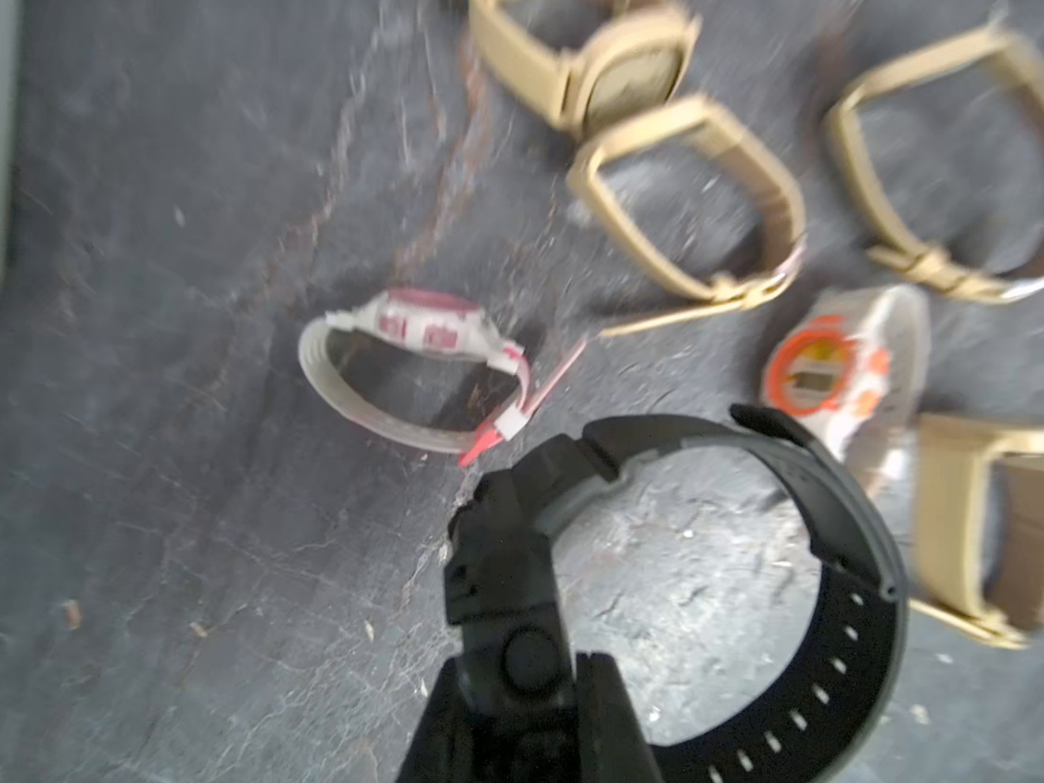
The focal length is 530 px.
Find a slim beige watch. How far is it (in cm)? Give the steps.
Pixel: (996, 48)
Edges: (928, 47), (1018, 299)
Size in pixels = √((1018 − 928)² + (299 − 47)²) = 268 px
Actual size ≈ 7.5 cm
Depth = focal length × actual size ÷ size in pixels = 530 × 7.5 ÷ 268 = 14.8 cm
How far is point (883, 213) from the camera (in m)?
0.163
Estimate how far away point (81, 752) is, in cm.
16.8
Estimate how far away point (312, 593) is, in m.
0.168
